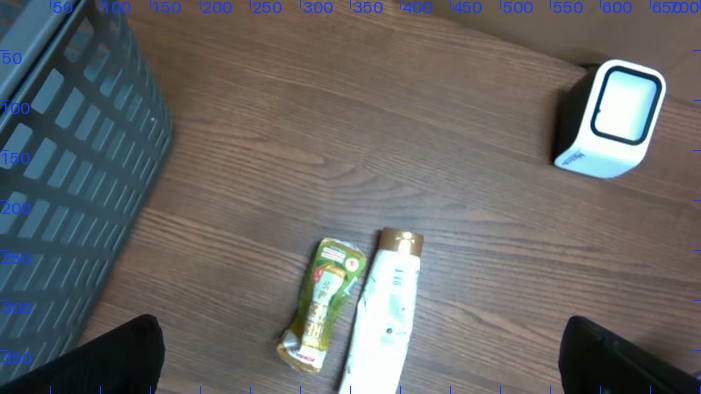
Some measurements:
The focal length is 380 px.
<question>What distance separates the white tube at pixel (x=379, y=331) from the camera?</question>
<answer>40.3 cm</answer>
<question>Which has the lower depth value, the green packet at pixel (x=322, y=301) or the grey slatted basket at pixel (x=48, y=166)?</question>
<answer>the grey slatted basket</answer>
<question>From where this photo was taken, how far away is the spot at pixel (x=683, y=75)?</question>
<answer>51.3 cm</answer>
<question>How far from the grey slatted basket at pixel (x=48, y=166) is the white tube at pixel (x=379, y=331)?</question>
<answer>31.8 cm</answer>
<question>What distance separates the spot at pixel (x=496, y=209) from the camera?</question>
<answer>48.3 cm</answer>
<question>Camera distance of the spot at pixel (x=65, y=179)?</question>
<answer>26.4 cm</answer>
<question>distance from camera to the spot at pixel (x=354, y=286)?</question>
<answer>44.1 cm</answer>
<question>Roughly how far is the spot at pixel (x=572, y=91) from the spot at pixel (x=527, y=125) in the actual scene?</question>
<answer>7.2 cm</answer>
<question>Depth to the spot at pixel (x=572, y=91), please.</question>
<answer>50.6 cm</answer>
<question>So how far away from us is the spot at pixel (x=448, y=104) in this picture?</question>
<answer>51.0 cm</answer>
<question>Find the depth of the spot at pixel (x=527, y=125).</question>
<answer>51.5 cm</answer>
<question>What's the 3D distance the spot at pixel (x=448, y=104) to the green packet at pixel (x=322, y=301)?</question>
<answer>30.7 cm</answer>
